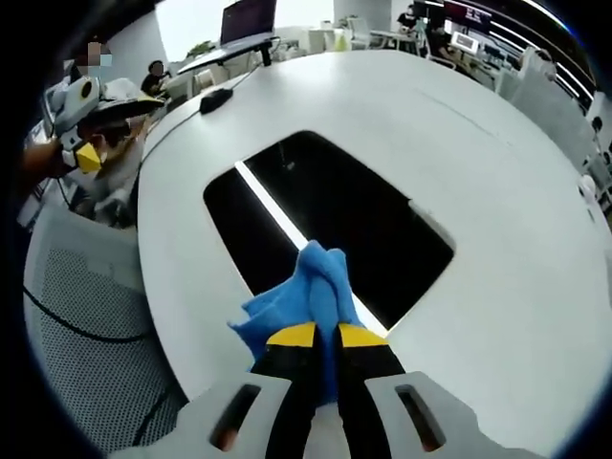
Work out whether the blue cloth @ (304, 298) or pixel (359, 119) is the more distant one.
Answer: pixel (359, 119)
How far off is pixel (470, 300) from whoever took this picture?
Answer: approximately 12.8 cm
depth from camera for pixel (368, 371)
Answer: approximately 6.0 cm
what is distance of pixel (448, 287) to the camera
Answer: approximately 13.7 cm
